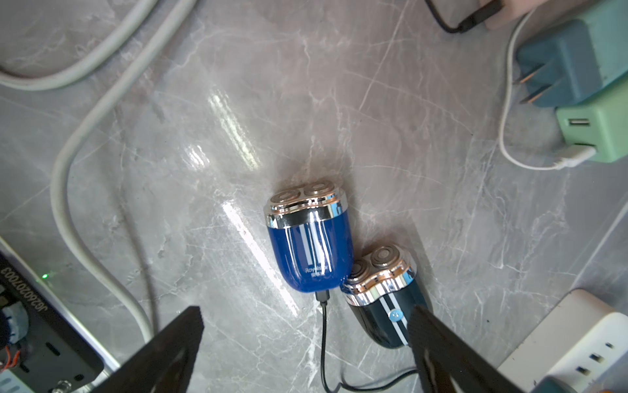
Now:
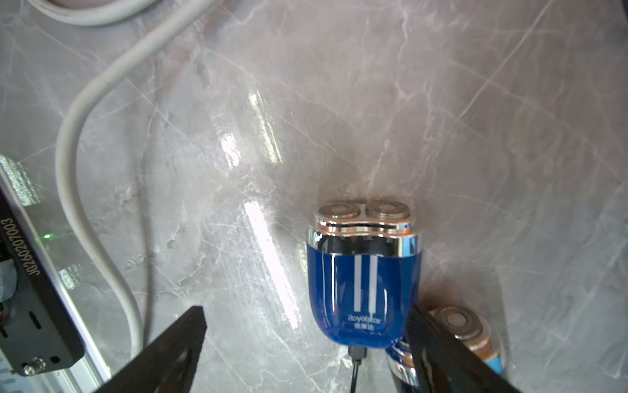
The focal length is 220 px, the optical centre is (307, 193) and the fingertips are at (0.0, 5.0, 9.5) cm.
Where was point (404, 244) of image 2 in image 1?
[332, 208]
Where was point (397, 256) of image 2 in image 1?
[330, 218]
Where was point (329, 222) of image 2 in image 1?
[278, 206]
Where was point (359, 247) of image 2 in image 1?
[301, 218]
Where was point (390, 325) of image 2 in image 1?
[335, 268]
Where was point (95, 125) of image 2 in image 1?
[72, 170]
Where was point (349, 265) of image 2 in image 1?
[297, 232]
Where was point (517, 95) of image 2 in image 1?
[394, 87]
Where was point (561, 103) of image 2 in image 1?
[423, 87]
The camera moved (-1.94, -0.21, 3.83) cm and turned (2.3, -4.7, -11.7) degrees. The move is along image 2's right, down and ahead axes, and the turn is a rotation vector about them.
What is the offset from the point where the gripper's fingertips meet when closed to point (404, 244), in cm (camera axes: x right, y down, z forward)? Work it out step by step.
Match in image 1: (332, 208)
Lens distortion: small
Corrected for the turn = (332, 208) rotated by (-2.3, 4.7, 11.7) degrees = (346, 224)
Disparity in x = 346 − 404 = -58 px
Pixels from centre = 346 − 307 = 39 px
Depth = (focal length × move right − pixels from centre × move ahead) ÷ disparity = (220 × (-1.94) − 39 × 3.83) ÷ (-58) = (-426.8 − 149.37) ÷ (-58) = -576.17 ÷ (-58) = 9.9 cm
Right of the camera = (x − centre x) × depth ÷ focal length = (404 − 307) × 9.9 ÷ 220 = 4.4 cm
Down from the camera = (y − centre y) × depth ÷ focal length = (244 − 193) × 9.9 ÷ 220 = 2.3 cm
From the fingertips = (right, down, depth) − fingertips = (4.4, 2.3, 9.9) − (0.0, 5.0, 9.5) = (4.4, -2.7, 0.4) cm
Between the fingers? no
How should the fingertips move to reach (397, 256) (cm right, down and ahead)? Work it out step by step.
Match in image 1: (330, 218)
Lens distortion: small
Corrected for the turn = (330, 218) rotated by (-2.3, 4.7, 11.7) degrees = (342, 233)
Disparity in x = 342 − 397 = -55 px
Pixels from centre = 342 − 307 = 35 px
Depth = (focal length × move right − pixels from centre × move ahead) ÷ disparity = (220 × (-1.94) − 35 × 3.83) ÷ (-55) = (-426.8 − 134.05) ÷ (-55) = -560.85 ÷ (-55) = 10.2 cm
Right of the camera = (x − centre x) × depth ÷ focal length = (397 − 307) × 10.2 ÷ 220 = 4.2 cm
Down from the camera = (y − centre y) × depth ÷ focal length = (256 − 193) × 10.2 ÷ 220 = 2.9 cm
From the fingertips = (right, down, depth) − fingertips = (4.2, 2.9, 10.2) − (0.0, 5.0, 9.5) = (4.2, -2.1, 0.7) cm
Between the fingers? no
